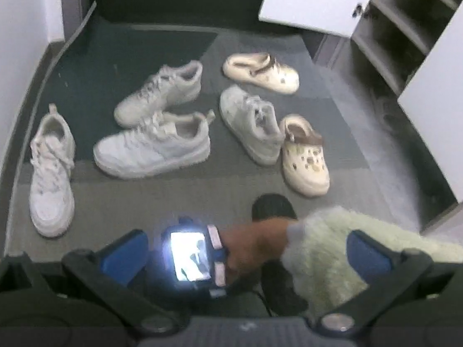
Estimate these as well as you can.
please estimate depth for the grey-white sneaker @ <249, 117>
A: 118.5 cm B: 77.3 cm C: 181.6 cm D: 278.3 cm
B
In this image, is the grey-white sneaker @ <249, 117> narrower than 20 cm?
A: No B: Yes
B
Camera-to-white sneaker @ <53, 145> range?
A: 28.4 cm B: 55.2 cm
B
